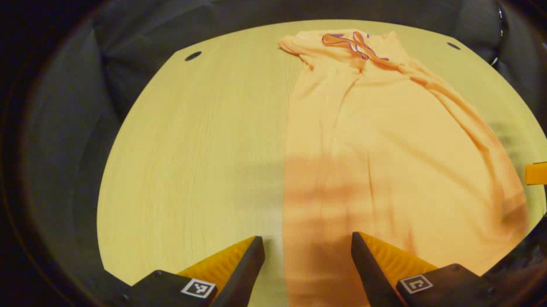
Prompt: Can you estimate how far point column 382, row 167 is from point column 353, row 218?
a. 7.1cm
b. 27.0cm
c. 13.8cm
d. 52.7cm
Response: a. 7.1cm

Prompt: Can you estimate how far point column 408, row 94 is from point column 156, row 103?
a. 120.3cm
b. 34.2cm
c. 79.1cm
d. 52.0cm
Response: d. 52.0cm

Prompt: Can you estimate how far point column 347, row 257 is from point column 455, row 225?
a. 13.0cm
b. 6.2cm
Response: a. 13.0cm

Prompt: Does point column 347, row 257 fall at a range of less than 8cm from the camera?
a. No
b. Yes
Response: a. No

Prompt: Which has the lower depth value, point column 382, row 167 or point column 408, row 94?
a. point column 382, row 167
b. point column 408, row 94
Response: a. point column 382, row 167

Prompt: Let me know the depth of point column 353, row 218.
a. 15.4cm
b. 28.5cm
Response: a. 15.4cm

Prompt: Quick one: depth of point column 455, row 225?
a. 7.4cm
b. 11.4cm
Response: b. 11.4cm

